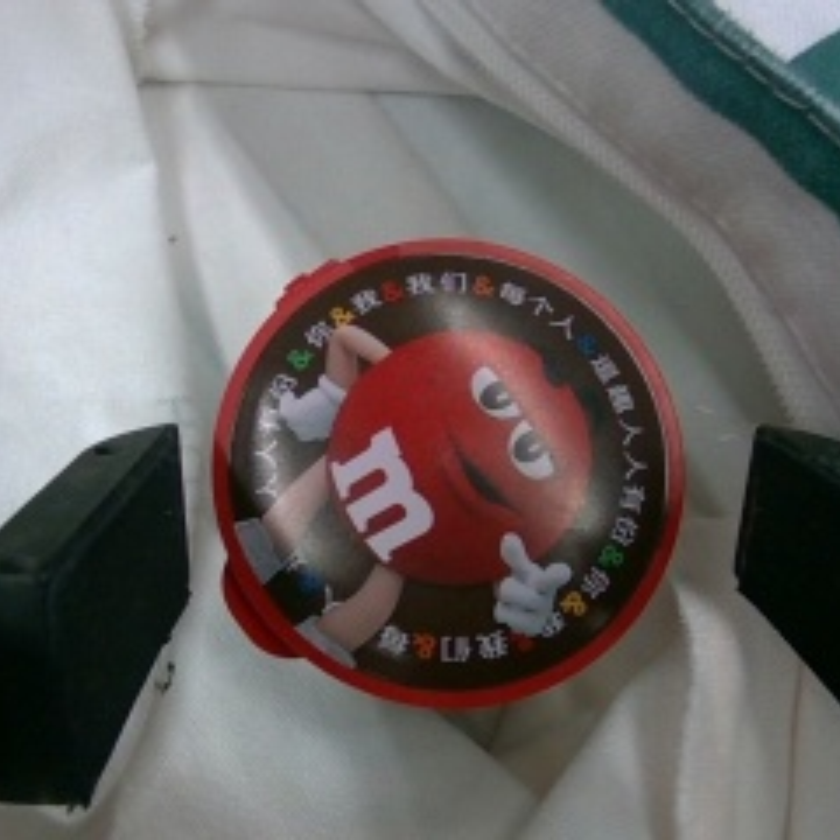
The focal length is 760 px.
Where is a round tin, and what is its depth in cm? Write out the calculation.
Location: (449, 453)
Opposite edges: (448, 239), (448, 705)
Apparent size = 705 - 239 = 466 px
Actual size ≈ 6.3 cm
Distance = focal length * actual size / apparent size = 760 * 6.3 / 466 = 10.3 cm
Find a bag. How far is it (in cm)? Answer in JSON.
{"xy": [47, 183], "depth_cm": 17.0}
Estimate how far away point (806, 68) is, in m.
0.131
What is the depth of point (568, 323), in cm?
10.6
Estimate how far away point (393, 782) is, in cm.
14.0
